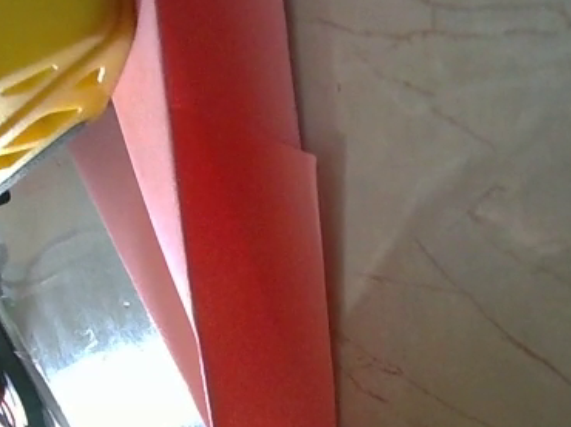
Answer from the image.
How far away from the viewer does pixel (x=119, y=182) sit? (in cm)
12.9 cm.

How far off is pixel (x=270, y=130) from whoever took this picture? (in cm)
7.8 cm.

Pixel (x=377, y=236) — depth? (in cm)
7.3 cm.

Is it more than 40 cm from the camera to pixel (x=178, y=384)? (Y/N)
N.

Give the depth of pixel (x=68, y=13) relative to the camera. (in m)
0.067 m.

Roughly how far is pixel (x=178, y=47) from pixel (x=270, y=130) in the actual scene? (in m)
0.015 m.

